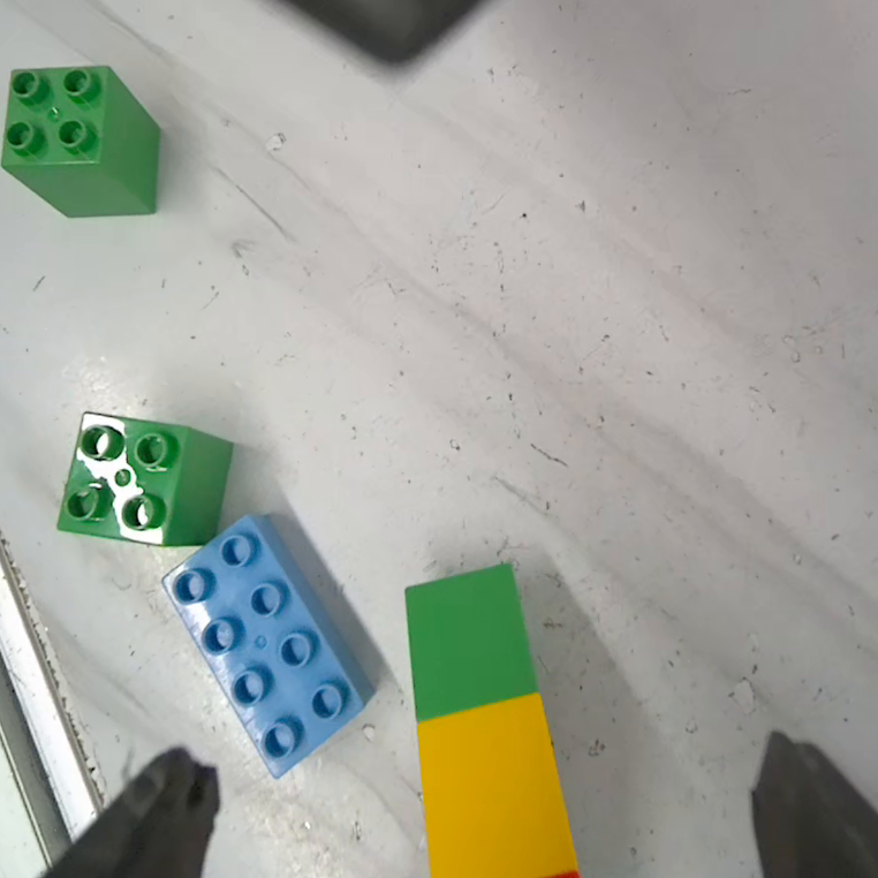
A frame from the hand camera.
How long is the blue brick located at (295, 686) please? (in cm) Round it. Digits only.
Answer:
6
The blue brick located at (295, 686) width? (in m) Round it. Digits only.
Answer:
0.03
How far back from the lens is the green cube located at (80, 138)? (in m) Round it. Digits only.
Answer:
0.24
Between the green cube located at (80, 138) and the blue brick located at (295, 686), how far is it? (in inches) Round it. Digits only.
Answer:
6
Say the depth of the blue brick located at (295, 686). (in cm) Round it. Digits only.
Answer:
22
